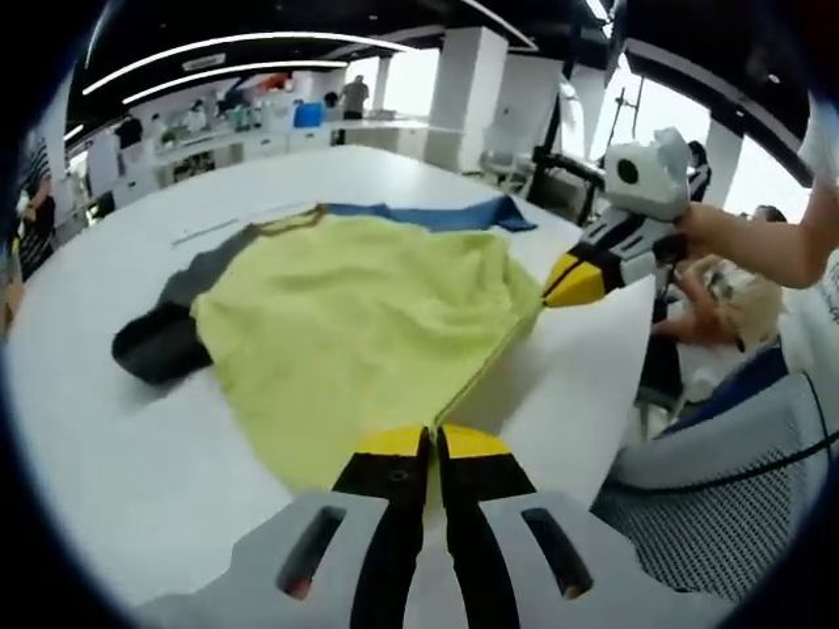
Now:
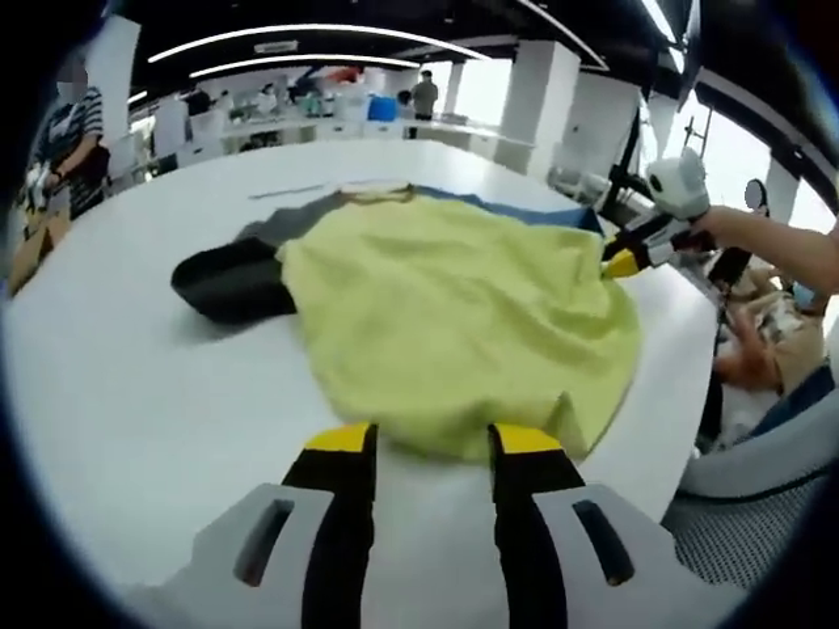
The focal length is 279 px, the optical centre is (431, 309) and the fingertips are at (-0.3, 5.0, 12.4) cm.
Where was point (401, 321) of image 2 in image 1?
[306, 359]
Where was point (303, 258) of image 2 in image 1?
[213, 312]
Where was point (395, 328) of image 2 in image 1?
[300, 367]
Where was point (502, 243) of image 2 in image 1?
[403, 258]
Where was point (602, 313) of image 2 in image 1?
[503, 315]
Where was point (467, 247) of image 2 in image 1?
[366, 270]
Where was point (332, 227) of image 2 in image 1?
[240, 271]
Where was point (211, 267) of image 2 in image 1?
[140, 336]
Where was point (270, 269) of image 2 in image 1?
[187, 327]
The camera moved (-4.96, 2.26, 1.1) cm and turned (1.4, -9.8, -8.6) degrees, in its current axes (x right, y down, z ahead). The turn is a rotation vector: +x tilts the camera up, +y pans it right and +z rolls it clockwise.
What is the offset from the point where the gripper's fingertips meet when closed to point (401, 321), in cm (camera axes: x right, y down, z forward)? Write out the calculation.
Same point in image 1: (306, 359)
Lens distortion: too large to triangulate
Depth by eye ≈ 17.7 cm
Right of the camera = (x - centre x) × depth / focal length = (401 - 431) × 17.7 / 279 = -1.9 cm
Down from the camera = (y - centre y) × depth / focal length = (321 - 309) × 17.7 / 279 = 0.8 cm
Offset = (right, down, depth) - fingertips = (-1.9, 0.8, 17.7) - (-0.3, 5.0, 12.4) = (-1.6, -4.2, 5.3) cm
Between the fingers? no
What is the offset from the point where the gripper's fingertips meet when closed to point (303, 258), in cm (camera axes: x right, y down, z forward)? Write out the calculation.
Same point in image 1: (213, 312)
Lens distortion: noticeable, but triangulation still works here
Without the rotation = (213, 312) rotated by (-1.4, 9.8, 8.6) degrees = (283, 292)
Disparity in y = 292 - 258 = 34 px
Pixels from centre = 292 - 309 = -17 px
Depth = (focal length × move down - pixels from centre × move ahead) / disparity = (279 × 2.26 - (-17) × 1.1) / 34 = (630.54 - (-18.7)) / 34 = 649.24 / 34 = 19.1 cm
Right of the camera ≈ -9.6 cm
Down from the camera ≈ -3.8 cm
Offset = (right, down, depth) - fingertips = (-9.6, -3.8, 19.1) - (-0.3, 5.0, 12.4) = (-9.3, -8.8, 6.7) cm
Between the fingers? no
